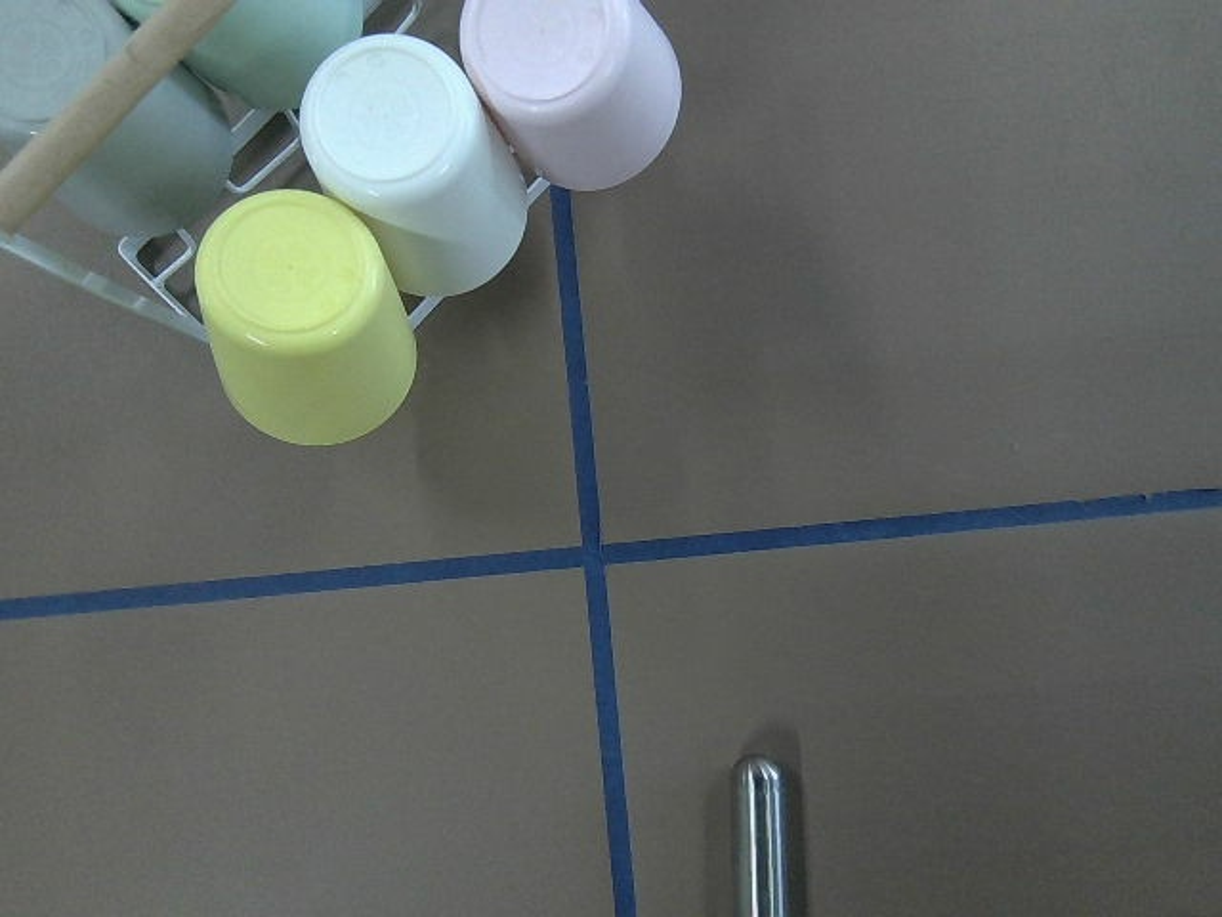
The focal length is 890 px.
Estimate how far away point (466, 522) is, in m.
0.425
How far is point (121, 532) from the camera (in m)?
0.427
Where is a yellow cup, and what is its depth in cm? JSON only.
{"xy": [312, 335], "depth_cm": 27.9}
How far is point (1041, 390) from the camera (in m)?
0.426
